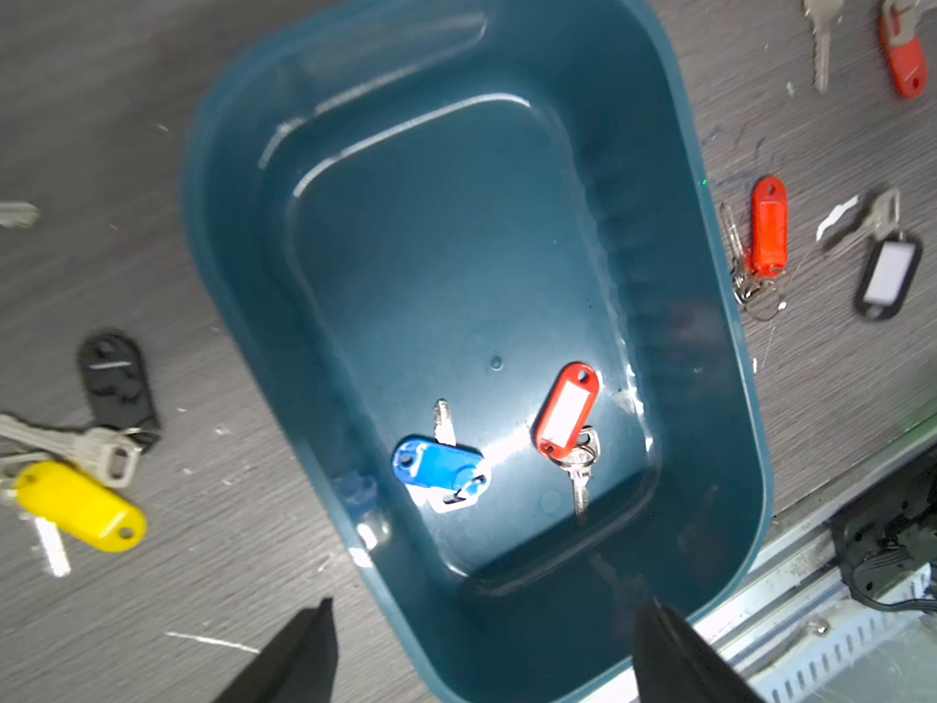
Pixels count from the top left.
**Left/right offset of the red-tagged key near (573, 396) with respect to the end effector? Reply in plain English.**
From here, 2.0 in right.

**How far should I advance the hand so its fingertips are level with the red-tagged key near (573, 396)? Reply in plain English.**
It's 5.4 in.

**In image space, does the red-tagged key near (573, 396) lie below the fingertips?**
No.

